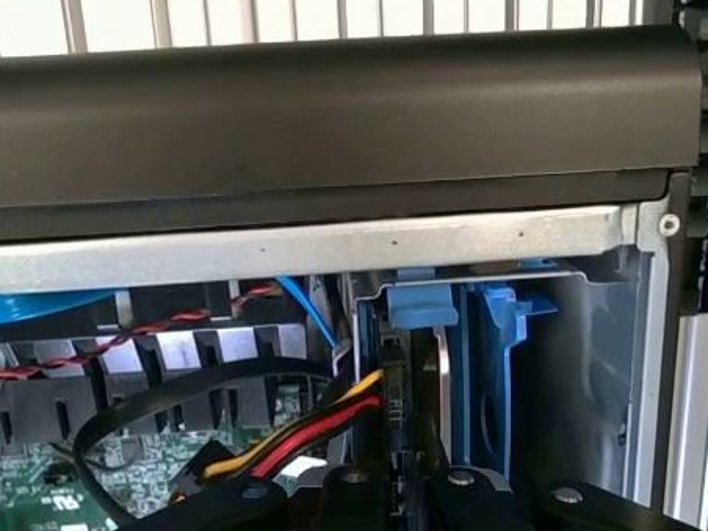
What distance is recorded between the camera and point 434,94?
12.8 centimetres

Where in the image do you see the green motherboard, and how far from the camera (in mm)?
[30, 511], 314 mm

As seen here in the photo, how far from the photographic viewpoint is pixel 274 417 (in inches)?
9.11

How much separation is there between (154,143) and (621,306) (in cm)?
12.3

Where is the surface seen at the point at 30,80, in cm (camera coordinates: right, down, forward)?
(-6.6, -3.8, 12.4)

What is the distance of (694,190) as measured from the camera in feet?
0.92

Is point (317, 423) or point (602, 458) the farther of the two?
point (602, 458)

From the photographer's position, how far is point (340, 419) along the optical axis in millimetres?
149

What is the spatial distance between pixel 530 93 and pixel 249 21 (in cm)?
19.6

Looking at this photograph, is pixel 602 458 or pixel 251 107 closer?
pixel 251 107

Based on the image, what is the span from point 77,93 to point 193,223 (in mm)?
35

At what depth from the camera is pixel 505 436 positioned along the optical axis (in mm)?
189

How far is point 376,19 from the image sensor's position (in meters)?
0.29

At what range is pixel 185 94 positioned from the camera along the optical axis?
0.12 m

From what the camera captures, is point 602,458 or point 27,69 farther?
point 602,458

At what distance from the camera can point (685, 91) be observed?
13.1cm

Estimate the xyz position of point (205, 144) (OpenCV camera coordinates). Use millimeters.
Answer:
(-30, -25, 126)

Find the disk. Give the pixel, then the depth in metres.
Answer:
[409, 398], 0.160 metres

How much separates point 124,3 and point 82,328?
0.16 m
